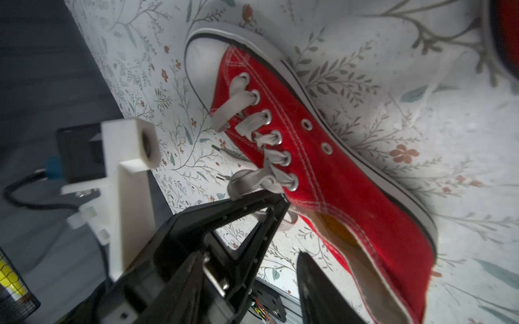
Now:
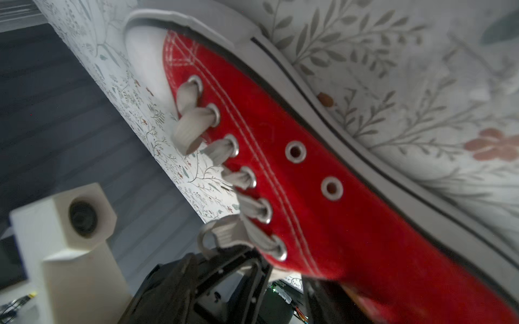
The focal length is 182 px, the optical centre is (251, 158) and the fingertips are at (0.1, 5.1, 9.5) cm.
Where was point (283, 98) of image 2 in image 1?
[300, 99]
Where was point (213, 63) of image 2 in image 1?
[258, 68]
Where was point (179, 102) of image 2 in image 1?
[232, 86]
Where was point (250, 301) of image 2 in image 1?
[262, 239]
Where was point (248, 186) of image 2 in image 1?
[275, 143]
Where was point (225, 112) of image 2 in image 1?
[264, 95]
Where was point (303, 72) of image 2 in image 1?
[310, 94]
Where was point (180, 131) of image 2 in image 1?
[229, 104]
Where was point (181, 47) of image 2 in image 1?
[238, 55]
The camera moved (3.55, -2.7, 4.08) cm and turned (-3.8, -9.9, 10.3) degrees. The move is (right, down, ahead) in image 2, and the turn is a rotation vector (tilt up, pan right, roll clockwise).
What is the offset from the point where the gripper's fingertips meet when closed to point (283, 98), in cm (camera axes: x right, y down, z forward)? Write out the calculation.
Same point in image 1: (300, 99)
Lens distortion: small
Corrected for the turn = (300, 99) rotated by (3.8, 9.9, -10.3) degrees = (324, 70)
Disparity in x = 324 - 283 = 41 px
Pixels from centre = 324 - 251 = 73 px
Depth = (focal length * move right - pixels from centre * move ahead) / disparity = (182 * 3.55 - 73 * 4.08) / 41 = (646.1 - 297.84) / 41 = 348.26 / 41 = 8.5 cm
Right of the camera: about 1.5 cm
Down from the camera: about -2.6 cm
Offset = (right, down, depth) - fingertips = (1.5, -2.6, 8.5) - (0.1, 5.1, 9.5) = (1.4, -7.7, -1.0) cm
Between the fingers? no
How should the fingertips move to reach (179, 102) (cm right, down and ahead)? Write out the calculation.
Same point in image 1: (232, 86)
Lens distortion: small
Corrected for the turn = (232, 86) rotated by (3.8, 9.9, -10.3) degrees = (249, 74)
Disparity in x = 249 - 179 = 70 px
Pixels from centre = 249 - 251 = -2 px
Depth = (focal length * move right - pixels from centre * move ahead) / disparity = (182 * 3.55 - (-2) * 4.08) / 70 = (646.1 - (-8.16)) / 70 = 654.26 / 70 = 9.3 cm
Right of the camera: about -3.7 cm
Down from the camera: about -2.7 cm
Offset = (right, down, depth) - fingertips = (-3.7, -2.7, 9.3) - (0.1, 5.1, 9.5) = (-3.8, -7.8, -0.2) cm
Between the fingers? no
